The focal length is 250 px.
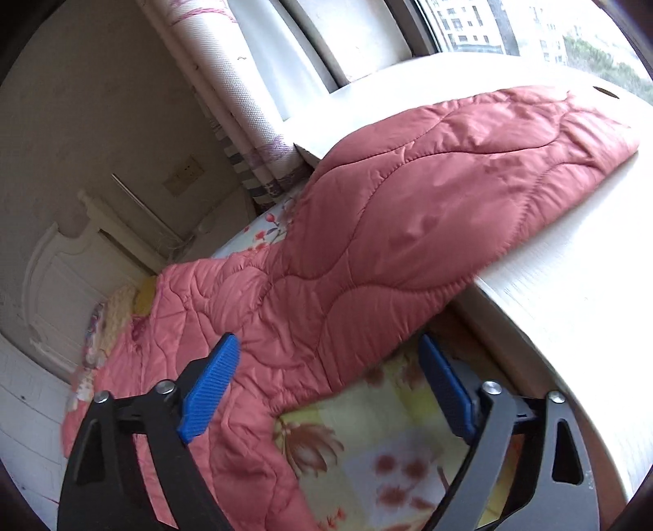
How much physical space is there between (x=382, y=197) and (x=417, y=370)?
0.115 meters

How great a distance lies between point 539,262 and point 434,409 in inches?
4.29

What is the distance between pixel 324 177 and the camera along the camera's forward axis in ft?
0.599

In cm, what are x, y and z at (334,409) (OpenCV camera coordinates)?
(0.5, 10.3, 16.8)

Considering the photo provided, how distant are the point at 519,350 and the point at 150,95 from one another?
1.163m

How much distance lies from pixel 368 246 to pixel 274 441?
166 mm

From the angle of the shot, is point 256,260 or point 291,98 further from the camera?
point 291,98

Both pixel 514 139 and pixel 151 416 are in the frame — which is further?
pixel 514 139

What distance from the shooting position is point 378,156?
0.152 metres

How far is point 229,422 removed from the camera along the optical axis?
16.0 centimetres

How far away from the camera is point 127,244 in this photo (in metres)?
0.880

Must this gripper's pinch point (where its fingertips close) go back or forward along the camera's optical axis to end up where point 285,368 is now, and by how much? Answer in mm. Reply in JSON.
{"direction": "forward", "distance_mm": 56}

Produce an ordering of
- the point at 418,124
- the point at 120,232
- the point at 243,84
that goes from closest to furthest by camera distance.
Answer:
the point at 418,124
the point at 243,84
the point at 120,232

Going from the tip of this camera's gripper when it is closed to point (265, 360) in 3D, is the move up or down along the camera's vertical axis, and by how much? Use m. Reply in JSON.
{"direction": "down", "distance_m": 0.039}

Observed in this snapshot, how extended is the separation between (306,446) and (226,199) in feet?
3.327

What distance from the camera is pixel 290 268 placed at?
0.203 m

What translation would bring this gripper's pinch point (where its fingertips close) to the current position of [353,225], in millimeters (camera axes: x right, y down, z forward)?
(14, -63, 16)

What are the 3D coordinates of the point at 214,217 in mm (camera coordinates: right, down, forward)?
(-452, -210, 930)

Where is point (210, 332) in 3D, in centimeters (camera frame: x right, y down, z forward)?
(-13.1, 7.0, 25.8)

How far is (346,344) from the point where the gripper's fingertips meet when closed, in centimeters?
2.2

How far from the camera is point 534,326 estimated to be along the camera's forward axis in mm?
74

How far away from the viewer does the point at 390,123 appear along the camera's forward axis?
0.170 metres

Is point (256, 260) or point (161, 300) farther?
point (161, 300)

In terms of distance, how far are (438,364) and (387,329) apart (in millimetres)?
40

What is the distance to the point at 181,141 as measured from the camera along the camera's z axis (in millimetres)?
788

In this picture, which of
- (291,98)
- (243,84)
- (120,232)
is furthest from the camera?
(120,232)

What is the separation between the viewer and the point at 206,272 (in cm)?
32.4
